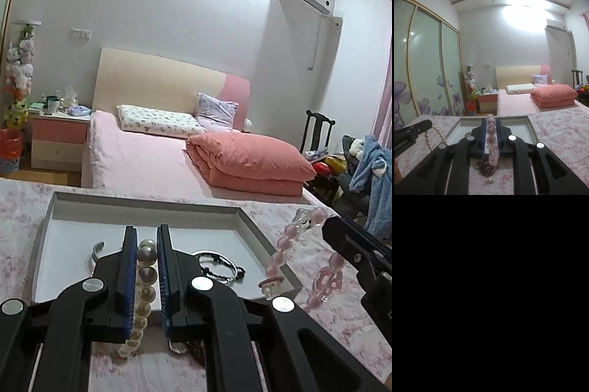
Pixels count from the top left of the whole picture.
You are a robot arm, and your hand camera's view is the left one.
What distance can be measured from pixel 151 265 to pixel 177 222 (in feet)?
1.015

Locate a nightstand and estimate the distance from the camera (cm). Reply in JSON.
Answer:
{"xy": [58, 138], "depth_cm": 176.1}

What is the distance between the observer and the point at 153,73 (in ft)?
6.745

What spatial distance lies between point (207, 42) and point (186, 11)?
0.359m

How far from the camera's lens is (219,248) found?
41.1 cm

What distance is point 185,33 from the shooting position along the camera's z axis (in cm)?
203.4

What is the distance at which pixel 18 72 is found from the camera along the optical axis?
4.863 ft

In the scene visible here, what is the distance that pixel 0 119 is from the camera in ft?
5.542

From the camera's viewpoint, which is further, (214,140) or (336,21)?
(336,21)

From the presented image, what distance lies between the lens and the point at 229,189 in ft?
4.627

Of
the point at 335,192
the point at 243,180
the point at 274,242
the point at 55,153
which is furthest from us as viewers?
the point at 335,192

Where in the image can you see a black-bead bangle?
(218, 266)

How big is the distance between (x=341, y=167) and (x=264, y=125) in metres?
1.038

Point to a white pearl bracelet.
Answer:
(143, 287)

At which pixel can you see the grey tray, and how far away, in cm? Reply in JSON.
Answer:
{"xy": [63, 208], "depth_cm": 35.4}

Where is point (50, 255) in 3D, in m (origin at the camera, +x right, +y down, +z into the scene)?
(-0.175, 0.079, 0.281)

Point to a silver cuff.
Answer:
[94, 252]

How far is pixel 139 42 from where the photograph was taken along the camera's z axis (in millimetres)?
1930

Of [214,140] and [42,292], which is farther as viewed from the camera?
[214,140]

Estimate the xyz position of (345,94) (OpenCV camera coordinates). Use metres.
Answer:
(1.815, -1.092, 2.561)

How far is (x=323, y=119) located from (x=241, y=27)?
127.0 centimetres

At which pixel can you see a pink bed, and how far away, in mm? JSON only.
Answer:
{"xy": [148, 155], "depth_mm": 1498}

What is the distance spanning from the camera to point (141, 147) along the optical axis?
158.9 cm
